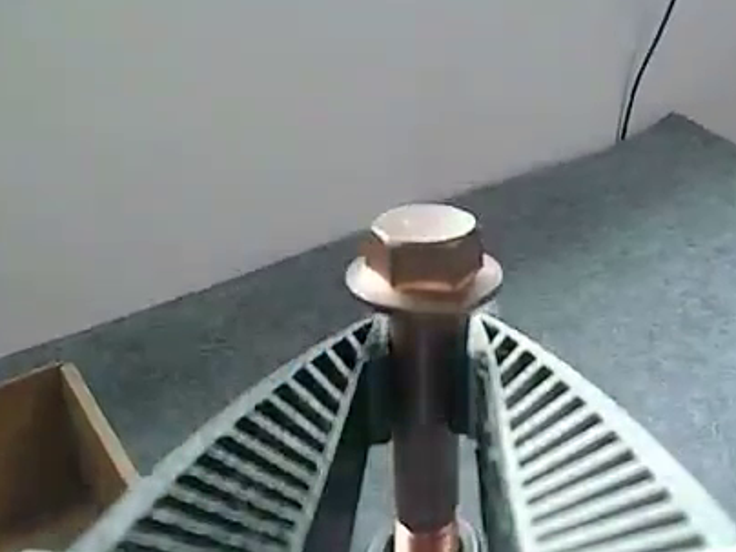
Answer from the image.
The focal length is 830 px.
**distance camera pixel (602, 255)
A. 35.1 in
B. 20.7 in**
B. 20.7 in

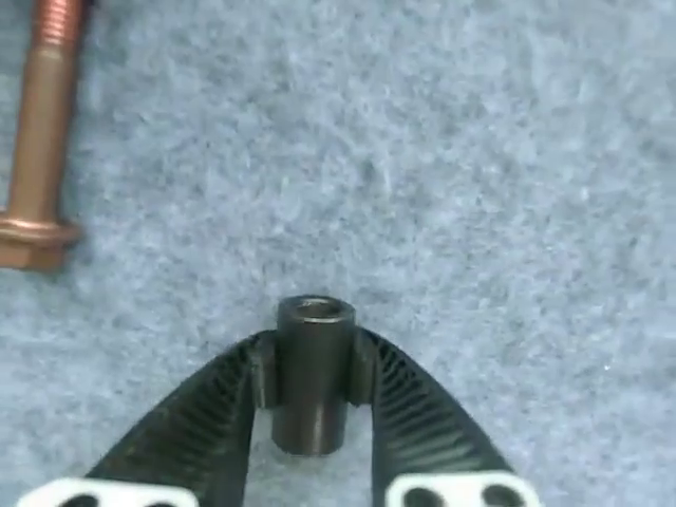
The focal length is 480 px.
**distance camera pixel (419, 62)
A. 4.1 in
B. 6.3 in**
A. 4.1 in

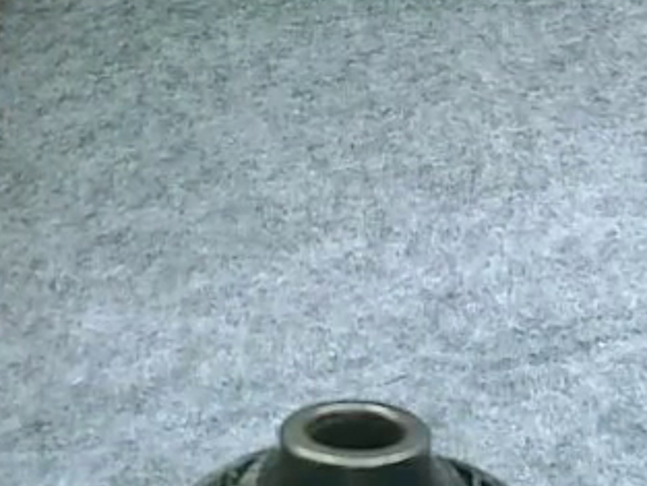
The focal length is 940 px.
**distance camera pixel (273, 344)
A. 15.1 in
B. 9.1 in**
B. 9.1 in

